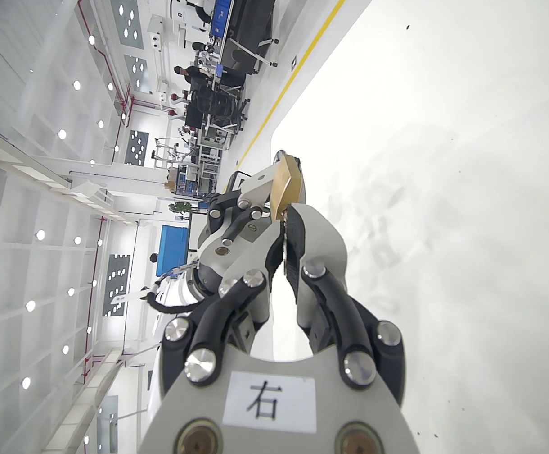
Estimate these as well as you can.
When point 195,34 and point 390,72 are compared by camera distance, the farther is point 195,34.
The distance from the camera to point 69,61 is 3.730 m.
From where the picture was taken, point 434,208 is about 0.194 m away.
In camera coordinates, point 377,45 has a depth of 0.258 m.
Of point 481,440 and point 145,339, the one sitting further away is point 145,339.
